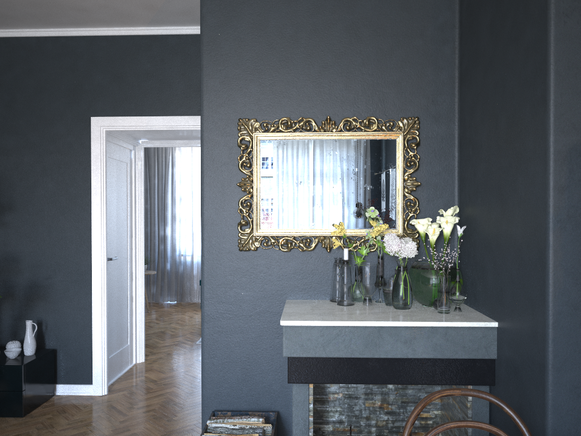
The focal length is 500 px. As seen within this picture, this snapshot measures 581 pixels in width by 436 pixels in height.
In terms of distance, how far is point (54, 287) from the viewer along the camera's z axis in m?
4.16

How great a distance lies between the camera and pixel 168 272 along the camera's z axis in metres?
8.77

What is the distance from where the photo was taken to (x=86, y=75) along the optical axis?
4127 mm

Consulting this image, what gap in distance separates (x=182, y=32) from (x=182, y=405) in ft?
9.74

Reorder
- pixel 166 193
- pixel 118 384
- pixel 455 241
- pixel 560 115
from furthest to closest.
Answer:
pixel 166 193 → pixel 118 384 → pixel 455 241 → pixel 560 115

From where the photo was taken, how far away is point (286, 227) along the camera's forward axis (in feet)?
9.59

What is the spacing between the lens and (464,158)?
2.78 m

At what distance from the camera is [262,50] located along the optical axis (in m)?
2.93

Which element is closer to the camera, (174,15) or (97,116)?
(174,15)

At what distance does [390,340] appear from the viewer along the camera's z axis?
233 cm

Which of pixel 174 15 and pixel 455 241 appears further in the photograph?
pixel 174 15

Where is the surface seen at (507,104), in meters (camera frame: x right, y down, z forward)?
(0.94, -0.53, 2.19)

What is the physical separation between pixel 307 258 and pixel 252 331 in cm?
54

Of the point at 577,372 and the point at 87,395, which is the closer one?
the point at 577,372

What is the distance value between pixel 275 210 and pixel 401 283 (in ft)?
2.73

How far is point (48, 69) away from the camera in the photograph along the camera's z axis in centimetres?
414

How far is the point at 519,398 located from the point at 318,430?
4.07 feet

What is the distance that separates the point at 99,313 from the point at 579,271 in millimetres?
3517

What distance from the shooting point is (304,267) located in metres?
2.94

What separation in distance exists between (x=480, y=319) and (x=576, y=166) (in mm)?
868

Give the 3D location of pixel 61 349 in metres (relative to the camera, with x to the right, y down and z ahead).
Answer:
(-1.90, 1.03, 4.17)

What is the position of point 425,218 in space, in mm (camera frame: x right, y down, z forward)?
(749, -40, 2784)

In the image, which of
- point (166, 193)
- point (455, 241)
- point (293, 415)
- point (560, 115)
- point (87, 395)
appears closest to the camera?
point (560, 115)
